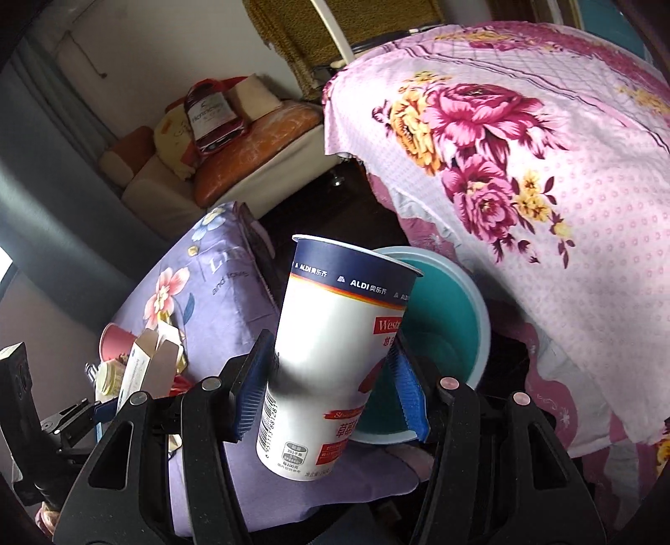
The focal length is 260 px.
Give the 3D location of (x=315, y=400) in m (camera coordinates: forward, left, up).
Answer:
(0.092, 0.006, -0.051)

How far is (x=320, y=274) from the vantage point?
0.090m

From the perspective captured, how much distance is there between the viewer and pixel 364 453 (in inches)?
8.59

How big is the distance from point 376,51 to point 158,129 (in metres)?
1.224

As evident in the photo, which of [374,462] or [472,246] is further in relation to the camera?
[472,246]

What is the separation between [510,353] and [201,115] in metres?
1.537

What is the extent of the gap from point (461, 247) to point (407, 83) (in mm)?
288

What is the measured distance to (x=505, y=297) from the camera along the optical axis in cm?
34.0

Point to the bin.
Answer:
(457, 331)

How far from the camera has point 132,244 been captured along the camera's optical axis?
76.4cm

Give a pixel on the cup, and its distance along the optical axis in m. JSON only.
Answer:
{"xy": [335, 348], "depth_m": 0.090}

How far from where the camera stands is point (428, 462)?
0.759 feet

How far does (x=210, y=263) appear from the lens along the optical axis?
409mm

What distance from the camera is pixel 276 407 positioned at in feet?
0.325

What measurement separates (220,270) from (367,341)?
344 millimetres

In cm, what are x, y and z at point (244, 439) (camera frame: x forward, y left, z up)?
(21.0, 8.7, -17.1)

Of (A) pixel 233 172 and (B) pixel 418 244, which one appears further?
(A) pixel 233 172

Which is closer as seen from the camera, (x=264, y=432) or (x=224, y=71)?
(x=264, y=432)

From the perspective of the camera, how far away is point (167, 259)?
52.7 cm
